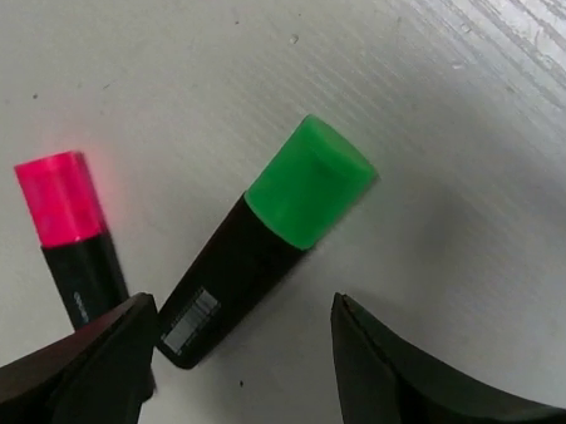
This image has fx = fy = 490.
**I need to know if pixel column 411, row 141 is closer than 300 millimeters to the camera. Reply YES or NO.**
YES.

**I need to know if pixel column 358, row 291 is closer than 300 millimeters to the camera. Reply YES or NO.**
YES.

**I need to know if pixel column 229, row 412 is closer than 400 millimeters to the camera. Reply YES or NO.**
YES.

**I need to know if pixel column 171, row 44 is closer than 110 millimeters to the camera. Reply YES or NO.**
NO.

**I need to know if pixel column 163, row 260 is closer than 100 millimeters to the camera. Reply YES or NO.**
NO.

